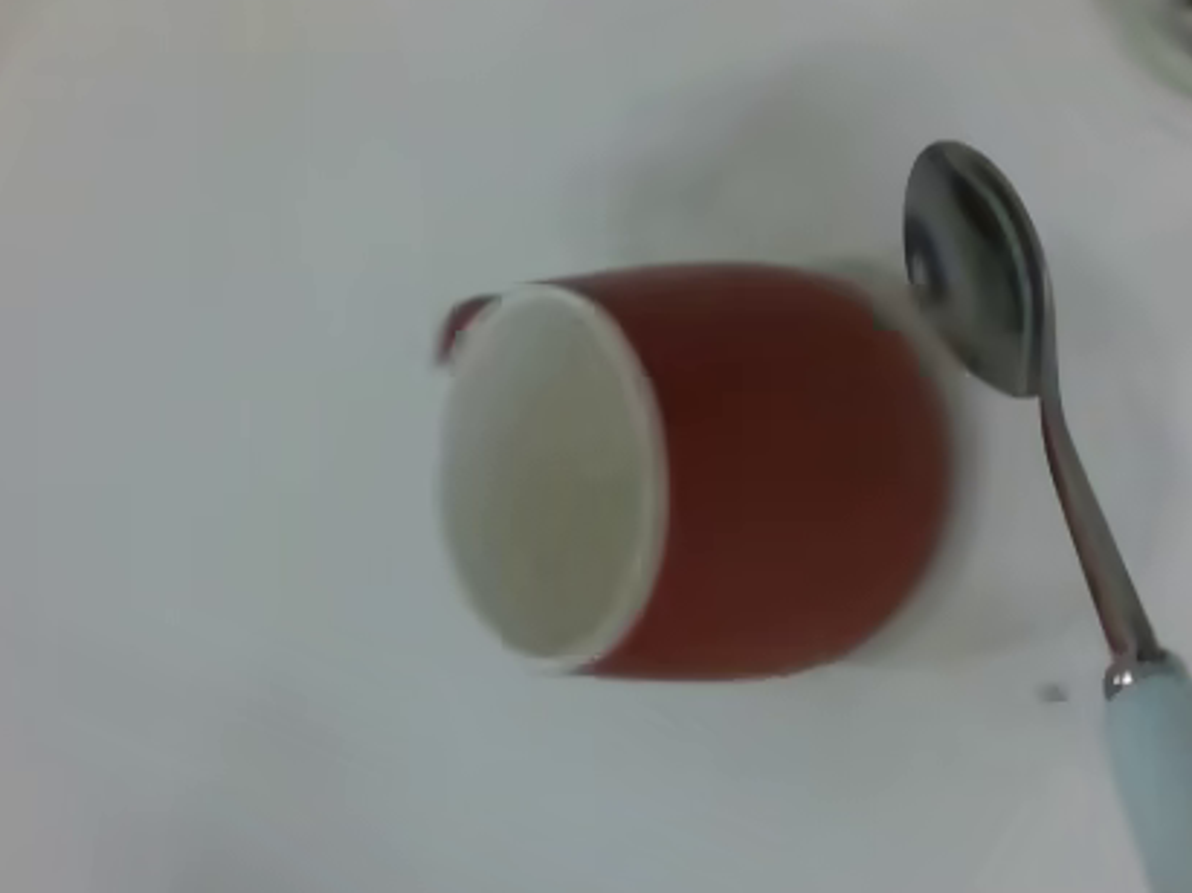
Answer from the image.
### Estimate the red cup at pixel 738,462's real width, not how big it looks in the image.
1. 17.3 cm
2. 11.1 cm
2.

